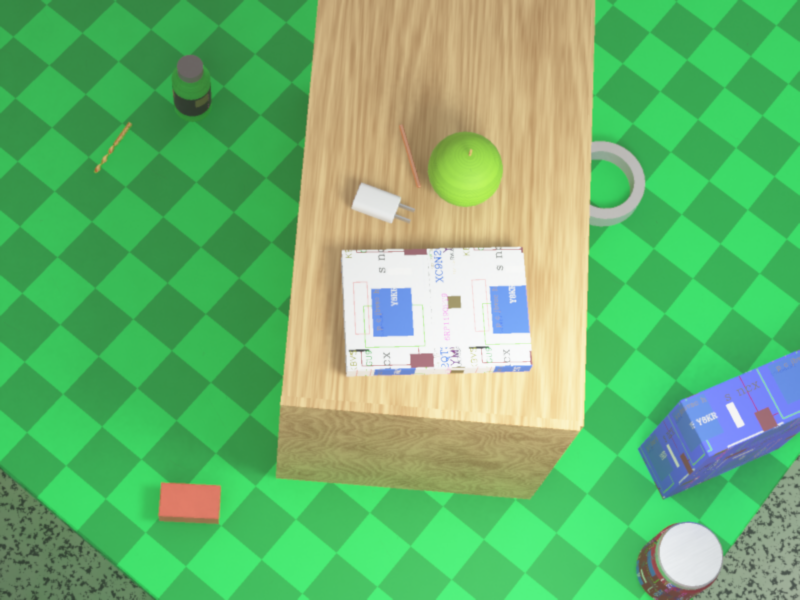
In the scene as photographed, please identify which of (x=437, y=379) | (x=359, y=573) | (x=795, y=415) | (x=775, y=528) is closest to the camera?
(x=437, y=379)

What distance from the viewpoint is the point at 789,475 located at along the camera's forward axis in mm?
2568

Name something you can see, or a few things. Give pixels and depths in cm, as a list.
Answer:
- block [189,503]: 181.3 cm
- plug [378,203]: 163.6 cm

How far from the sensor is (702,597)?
8.176 feet

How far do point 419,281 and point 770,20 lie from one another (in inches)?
29.98

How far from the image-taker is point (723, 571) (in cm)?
250.8

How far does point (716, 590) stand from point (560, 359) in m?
1.015

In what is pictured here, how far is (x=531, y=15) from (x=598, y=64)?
13.75 inches

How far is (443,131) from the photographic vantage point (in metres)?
1.686

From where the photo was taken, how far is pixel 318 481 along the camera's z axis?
6.105 feet

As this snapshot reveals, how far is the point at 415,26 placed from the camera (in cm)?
172.4

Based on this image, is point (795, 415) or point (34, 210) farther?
point (34, 210)

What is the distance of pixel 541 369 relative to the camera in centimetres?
160.9

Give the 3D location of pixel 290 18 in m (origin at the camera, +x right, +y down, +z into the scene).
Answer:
(-0.137, -0.351, 2.056)

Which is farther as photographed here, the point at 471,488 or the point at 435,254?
the point at 471,488

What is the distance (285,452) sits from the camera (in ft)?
5.728

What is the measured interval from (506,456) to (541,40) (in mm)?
437

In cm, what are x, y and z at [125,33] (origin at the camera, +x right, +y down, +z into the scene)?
(-33.8, -32.8, 202.9)
